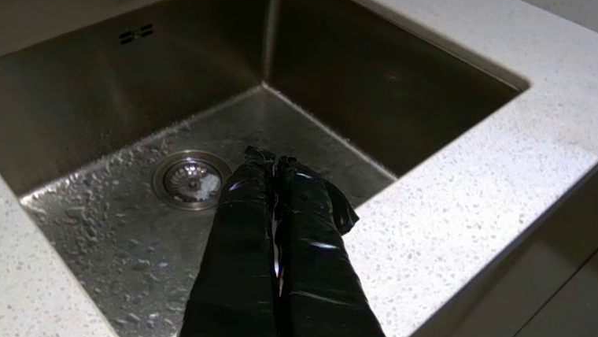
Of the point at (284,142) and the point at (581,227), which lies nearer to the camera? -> Between the point at (284,142) and the point at (581,227), the one that comes first in depth is the point at (581,227).
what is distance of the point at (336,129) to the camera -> As far as I can tell, the point at (336,129) is 0.833 m from the camera.
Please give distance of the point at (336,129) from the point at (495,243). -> Going straight from the point at (336,129) to the point at (495,243) covers 0.436 m.
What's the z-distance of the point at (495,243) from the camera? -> Seen from the camera, the point at (495,243) lies at a depth of 0.425 m.
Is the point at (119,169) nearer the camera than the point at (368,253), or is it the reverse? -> Of the two, the point at (119,169) and the point at (368,253), the one nearest the camera is the point at (368,253).
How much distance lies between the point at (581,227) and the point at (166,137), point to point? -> The distance from the point at (581,227) to the point at (166,137) is 0.555 m.
